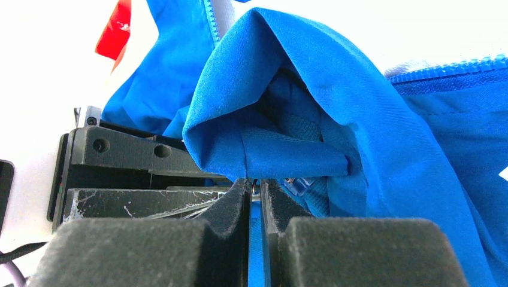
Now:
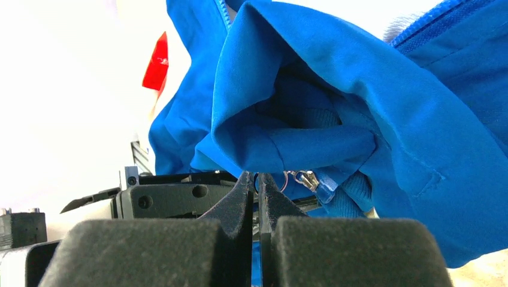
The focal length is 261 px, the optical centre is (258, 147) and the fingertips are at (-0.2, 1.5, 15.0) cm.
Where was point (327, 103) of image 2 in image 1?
[315, 116]
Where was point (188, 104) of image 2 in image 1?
[152, 86]
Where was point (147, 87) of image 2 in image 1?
[101, 54]
